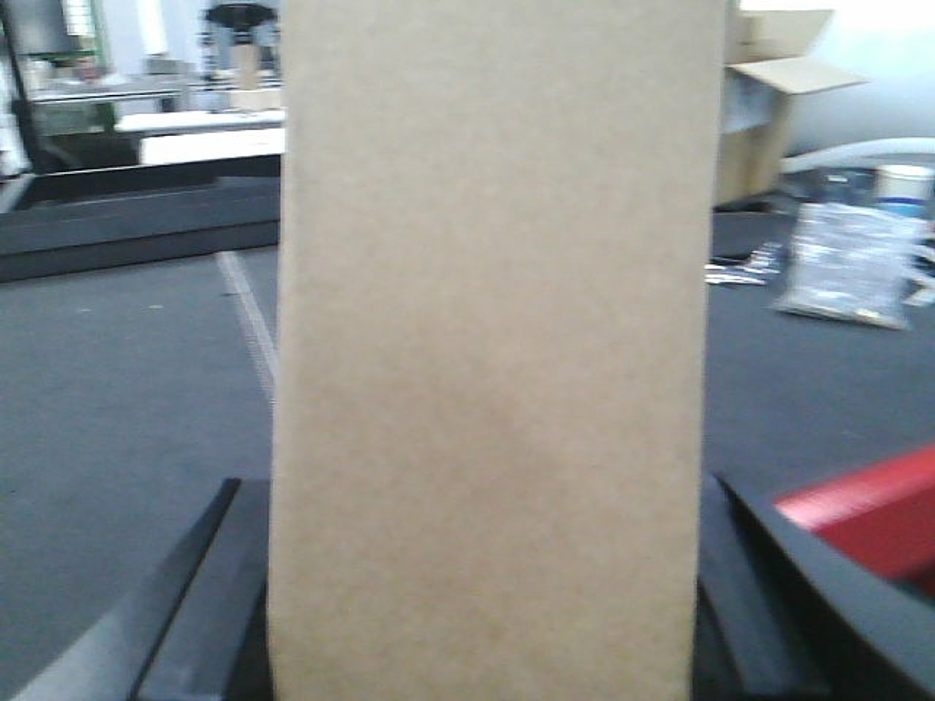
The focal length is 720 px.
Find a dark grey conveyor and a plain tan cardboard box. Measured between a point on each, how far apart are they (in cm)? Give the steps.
Dark grey conveyor: pixel (130, 393), depth ≈ 70.0 cm
Plain tan cardboard box: pixel (498, 351), depth ≈ 8.0 cm
Offset in the image plane ≈ 33.3 cm
Depth offset = 70.0 - 8.0 = 62.0 cm
Straight-line distance = sqrt(offset in the image plane^2 + depth offset^2) = sqrt(33.3^2 + 62.0^2) = 70.4 cm
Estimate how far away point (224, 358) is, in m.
0.776
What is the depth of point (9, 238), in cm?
95.1
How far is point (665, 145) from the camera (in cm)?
8.0
